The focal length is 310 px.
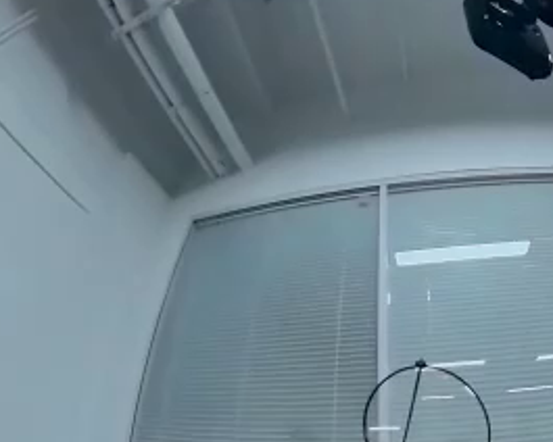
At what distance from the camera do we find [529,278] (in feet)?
2.919

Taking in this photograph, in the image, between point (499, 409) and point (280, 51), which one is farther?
point (280, 51)

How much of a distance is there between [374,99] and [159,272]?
171.7cm

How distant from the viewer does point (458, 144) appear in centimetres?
155.8

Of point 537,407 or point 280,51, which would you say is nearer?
point 537,407

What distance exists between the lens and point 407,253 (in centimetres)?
120.0

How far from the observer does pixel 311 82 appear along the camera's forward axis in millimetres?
2469

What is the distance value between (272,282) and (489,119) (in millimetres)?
1532

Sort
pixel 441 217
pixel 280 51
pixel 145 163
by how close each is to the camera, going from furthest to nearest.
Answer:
1. pixel 280 51
2. pixel 145 163
3. pixel 441 217

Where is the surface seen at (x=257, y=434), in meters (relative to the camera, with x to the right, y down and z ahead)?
(-0.118, 0.714, 0.967)

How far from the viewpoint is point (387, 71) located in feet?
7.273

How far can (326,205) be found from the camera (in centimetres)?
160.8

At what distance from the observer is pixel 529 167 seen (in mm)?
1242

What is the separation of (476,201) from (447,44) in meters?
1.332

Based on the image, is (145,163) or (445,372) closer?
(445,372)

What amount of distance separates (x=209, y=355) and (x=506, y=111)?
209.1 centimetres

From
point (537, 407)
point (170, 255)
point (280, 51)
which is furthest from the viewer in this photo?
point (280, 51)

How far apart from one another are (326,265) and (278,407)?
0.609 meters

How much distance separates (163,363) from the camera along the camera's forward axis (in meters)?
1.382

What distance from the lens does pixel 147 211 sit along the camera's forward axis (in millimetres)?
1973

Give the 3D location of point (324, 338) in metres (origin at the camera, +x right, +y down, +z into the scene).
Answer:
(0.157, 0.424, 1.104)

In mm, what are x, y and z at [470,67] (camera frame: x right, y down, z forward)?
(1210, -1173, 1962)

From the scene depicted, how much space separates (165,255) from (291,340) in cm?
100.3
